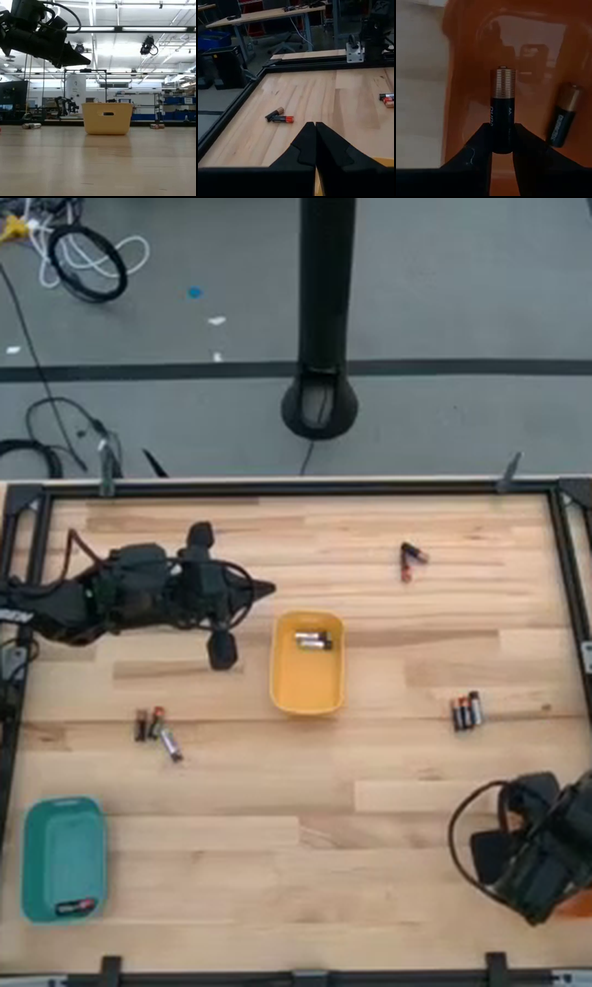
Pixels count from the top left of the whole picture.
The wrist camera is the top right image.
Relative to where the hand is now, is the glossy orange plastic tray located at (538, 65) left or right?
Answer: Right.
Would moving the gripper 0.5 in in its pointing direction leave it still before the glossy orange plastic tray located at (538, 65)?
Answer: Yes.
